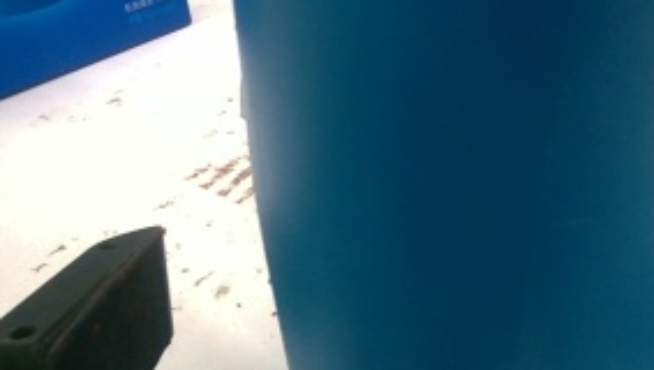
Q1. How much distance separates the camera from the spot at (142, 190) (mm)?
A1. roughly 271 millimeters

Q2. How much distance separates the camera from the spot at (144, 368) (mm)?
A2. roughly 85 millimeters

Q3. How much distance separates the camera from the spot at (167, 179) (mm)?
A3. roughly 278 millimeters

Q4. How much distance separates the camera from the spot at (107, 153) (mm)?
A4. roughly 309 millimeters

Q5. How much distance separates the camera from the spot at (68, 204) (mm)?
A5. roughly 271 millimeters

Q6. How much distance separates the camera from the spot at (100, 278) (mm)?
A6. roughly 75 millimeters

